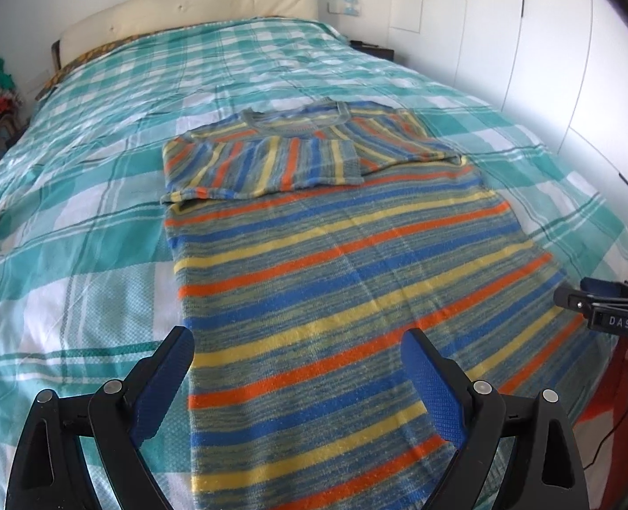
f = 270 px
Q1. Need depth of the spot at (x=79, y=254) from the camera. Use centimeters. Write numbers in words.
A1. twenty centimetres

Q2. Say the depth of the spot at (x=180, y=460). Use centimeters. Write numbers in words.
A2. ten centimetres

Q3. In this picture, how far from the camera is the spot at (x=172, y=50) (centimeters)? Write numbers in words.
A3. ninety centimetres

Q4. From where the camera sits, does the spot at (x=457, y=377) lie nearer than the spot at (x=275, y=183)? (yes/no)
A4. yes

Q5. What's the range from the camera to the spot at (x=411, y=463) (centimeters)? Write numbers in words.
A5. eleven centimetres

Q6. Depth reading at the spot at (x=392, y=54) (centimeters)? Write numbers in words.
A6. one hundred thirty-seven centimetres

